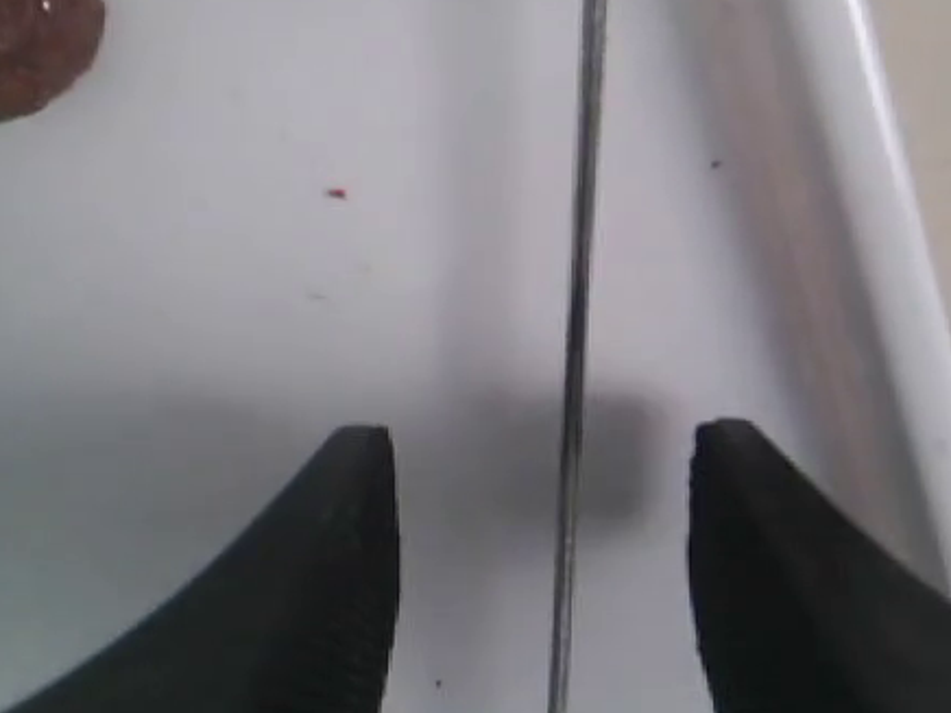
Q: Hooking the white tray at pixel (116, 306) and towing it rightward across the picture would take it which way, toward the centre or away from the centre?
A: Toward the centre
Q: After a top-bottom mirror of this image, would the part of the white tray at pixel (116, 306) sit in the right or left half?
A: Left
